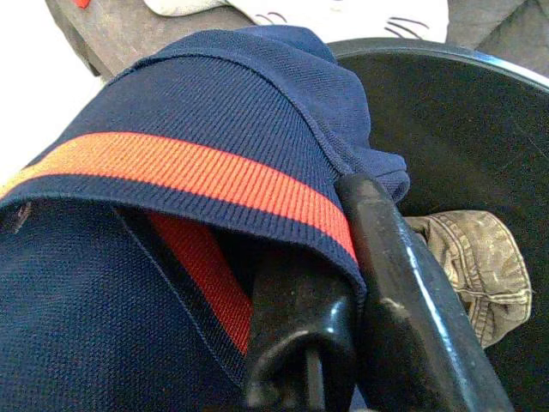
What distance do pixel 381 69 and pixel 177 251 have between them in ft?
0.462

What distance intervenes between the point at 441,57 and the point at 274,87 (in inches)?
4.94

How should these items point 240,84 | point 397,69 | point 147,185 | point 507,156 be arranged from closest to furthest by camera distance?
point 147,185 < point 240,84 < point 397,69 < point 507,156

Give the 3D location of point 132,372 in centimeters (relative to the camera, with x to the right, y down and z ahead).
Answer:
(-2.8, 3.4, 6.9)

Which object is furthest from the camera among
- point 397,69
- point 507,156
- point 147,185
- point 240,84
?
point 507,156

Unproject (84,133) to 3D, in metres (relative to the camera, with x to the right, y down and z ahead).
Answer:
(-0.035, -0.013, 0.065)

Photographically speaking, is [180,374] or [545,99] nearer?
[180,374]

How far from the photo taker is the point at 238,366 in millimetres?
75

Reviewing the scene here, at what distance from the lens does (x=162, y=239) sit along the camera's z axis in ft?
0.248

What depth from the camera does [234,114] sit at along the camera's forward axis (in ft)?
0.223

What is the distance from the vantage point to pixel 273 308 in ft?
0.191

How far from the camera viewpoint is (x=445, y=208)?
0.276 meters

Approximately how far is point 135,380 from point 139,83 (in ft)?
0.206

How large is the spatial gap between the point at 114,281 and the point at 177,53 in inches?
2.21

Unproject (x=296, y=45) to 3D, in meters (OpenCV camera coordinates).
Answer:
(0.008, -0.057, 0.126)

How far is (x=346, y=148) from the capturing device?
0.098 metres

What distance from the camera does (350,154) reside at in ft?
0.325

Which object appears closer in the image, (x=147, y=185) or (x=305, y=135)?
(x=147, y=185)

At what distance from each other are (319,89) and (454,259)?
0.202m

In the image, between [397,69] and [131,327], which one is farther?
[397,69]

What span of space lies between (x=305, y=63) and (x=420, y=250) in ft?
0.233

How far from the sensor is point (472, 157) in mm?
229

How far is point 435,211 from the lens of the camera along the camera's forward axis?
282 mm
